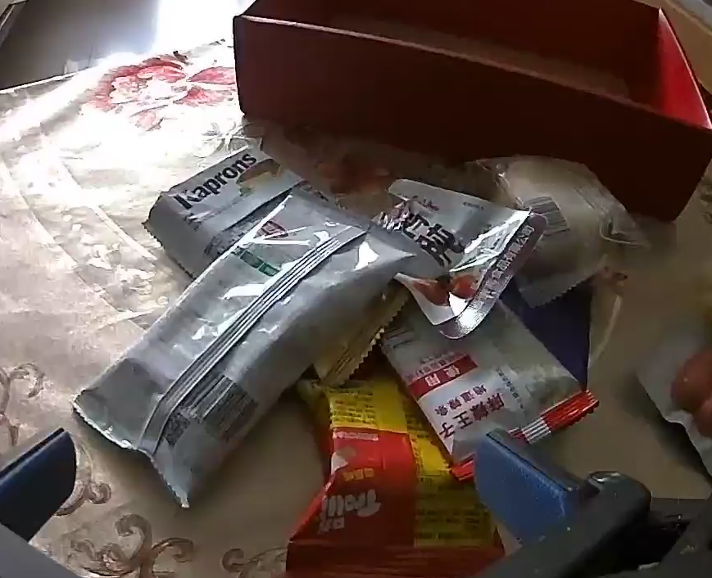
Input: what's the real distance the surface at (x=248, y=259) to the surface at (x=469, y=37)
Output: Looks like 31.5 centimetres.
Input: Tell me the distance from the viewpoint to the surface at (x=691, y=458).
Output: Approximately 24.2 centimetres.
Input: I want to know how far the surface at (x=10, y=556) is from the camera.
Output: Depth: 6.5 centimetres.
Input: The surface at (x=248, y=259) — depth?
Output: The surface at (x=248, y=259) sits about 25.1 centimetres away.
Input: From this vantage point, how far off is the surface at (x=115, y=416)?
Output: I'd estimate 22.0 centimetres.
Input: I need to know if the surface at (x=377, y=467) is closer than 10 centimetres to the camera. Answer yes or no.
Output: no
